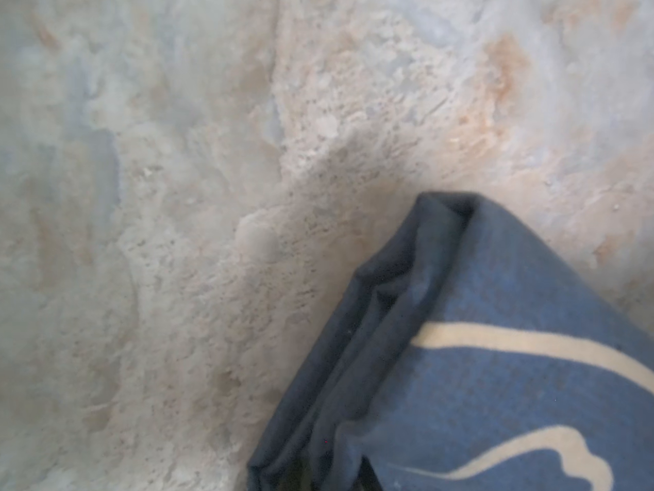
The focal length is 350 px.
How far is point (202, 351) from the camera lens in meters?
0.090

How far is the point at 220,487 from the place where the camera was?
0.100 m

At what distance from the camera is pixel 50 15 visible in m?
0.069

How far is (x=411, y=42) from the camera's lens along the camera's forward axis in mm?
81

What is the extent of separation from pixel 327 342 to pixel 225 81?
65 mm

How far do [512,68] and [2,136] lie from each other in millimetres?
114

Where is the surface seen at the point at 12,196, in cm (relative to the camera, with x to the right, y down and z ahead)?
(-6.5, -0.9, 7.4)

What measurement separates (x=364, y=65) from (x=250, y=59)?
2.5 cm

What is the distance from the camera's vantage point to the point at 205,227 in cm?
8.3

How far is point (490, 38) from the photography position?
84 mm

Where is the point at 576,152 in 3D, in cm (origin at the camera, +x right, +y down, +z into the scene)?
(7.0, -2.4, 9.6)

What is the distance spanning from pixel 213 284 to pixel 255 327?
0.60 inches

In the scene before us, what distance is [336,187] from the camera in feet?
0.282

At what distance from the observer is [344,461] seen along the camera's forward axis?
7.9 centimetres

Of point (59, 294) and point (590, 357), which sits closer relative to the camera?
point (59, 294)

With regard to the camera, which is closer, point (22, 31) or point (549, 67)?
point (22, 31)

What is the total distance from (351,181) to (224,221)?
0.032 metres

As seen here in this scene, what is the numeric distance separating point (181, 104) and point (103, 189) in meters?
0.024

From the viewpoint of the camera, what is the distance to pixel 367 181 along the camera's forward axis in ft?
0.286

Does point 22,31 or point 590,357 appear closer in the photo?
point 22,31

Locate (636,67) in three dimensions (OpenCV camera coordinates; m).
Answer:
(0.083, -0.045, 0.093)
